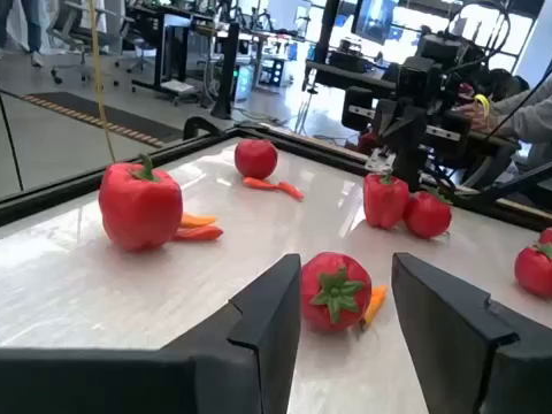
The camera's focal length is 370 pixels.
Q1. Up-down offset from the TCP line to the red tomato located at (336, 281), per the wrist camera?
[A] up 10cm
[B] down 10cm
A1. B

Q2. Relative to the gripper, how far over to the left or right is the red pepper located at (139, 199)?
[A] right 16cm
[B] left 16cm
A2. B

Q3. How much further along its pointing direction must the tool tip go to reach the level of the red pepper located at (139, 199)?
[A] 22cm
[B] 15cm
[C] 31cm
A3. A

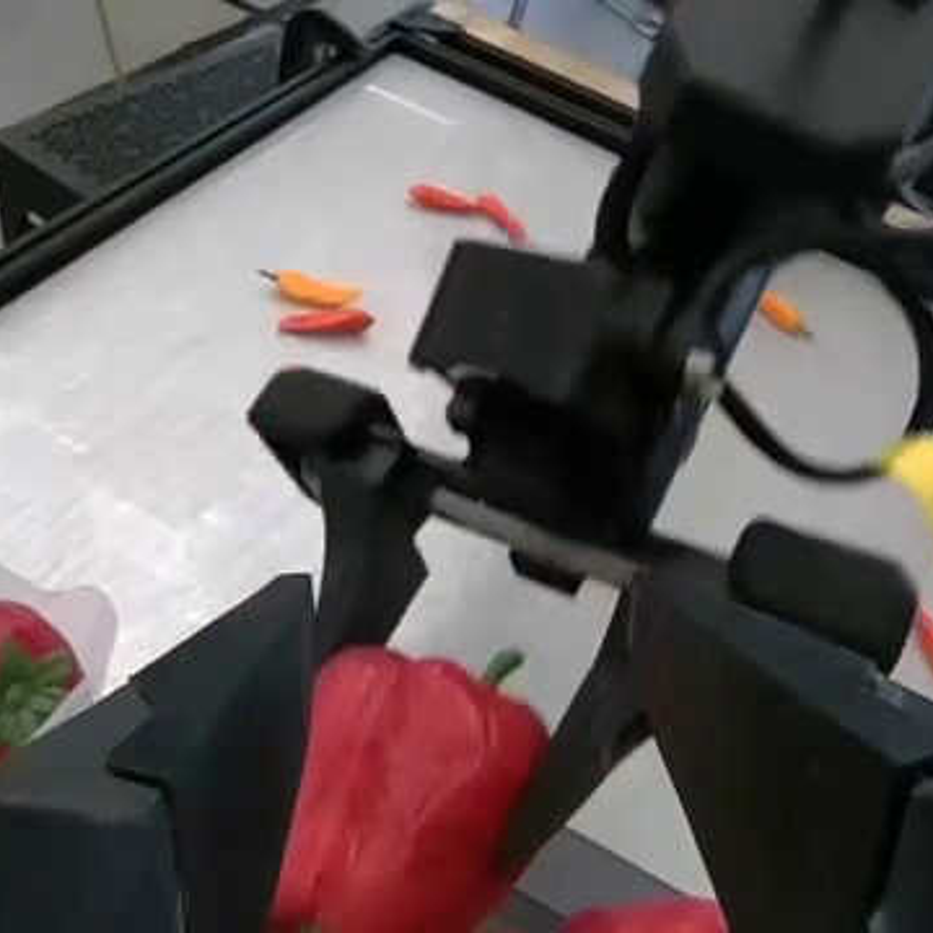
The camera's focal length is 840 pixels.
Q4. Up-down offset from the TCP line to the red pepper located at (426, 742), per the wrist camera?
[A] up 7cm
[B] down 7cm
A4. B

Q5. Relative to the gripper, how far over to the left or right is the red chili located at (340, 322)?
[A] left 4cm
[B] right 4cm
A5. A

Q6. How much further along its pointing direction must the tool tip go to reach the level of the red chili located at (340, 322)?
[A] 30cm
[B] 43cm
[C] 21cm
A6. B

